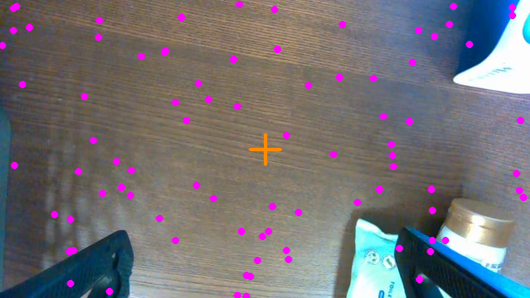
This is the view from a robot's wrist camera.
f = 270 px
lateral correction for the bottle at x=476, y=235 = right
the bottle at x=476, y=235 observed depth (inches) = 9.6
